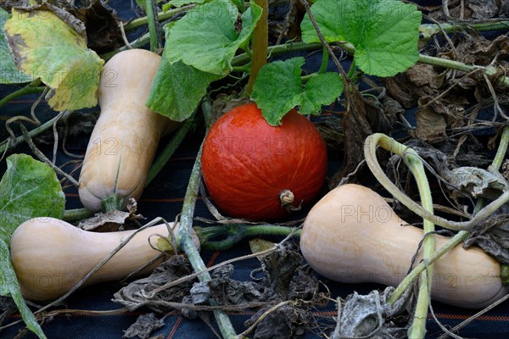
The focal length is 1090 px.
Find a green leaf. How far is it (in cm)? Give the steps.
Position in the image: (292, 90)
Edges: (251, 94), (342, 86)
Size in the image = √((342 − 251)² + (94 − 86)²) = 91 px
Physical size ≈ 12.2 cm
Distance = focal length × physical size ÷ size in the image = 1090 × 12.2 ÷ 91 = 146.1 cm
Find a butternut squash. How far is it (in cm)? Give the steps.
Position in the image: (390, 249)
Edges: (305, 219), (506, 291)
Size in the image = √((506 − 305)² + (291 − 219)²) = 214 px
Physical size ≈ 25.5 cm
Distance = focal length × physical size ÷ size in the image = 1090 × 25.5 ÷ 214 = 129.9 cm
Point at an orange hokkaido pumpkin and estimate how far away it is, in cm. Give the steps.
Position in the image: (262, 163)
Edges: (202, 163), (326, 163)
Size in the image = 326 − 202 = 124 px
Physical size ≈ 16.5 cm
Distance = focal length × physical size ÷ size in the image = 1090 × 16.5 ÷ 124 = 145.0 cm
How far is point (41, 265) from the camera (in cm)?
131.7
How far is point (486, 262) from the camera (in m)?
1.25
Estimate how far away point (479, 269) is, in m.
1.25
